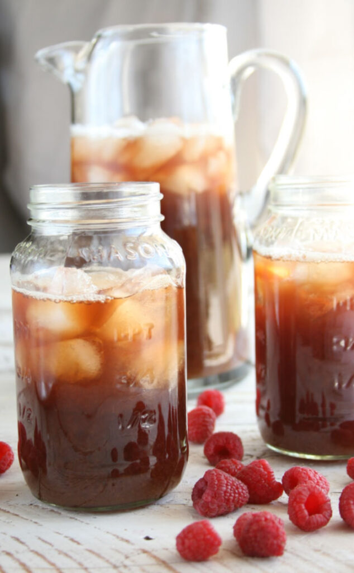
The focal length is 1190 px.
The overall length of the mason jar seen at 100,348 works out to 0.16 m.
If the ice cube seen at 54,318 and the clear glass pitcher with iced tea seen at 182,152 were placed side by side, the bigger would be the clear glass pitcher with iced tea.
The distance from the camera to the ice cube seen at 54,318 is 0.60 m.
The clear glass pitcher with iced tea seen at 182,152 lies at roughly 0.77 m from the camera.
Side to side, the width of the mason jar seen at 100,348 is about 0.09 m.
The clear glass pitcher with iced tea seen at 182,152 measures 0.16 m across.
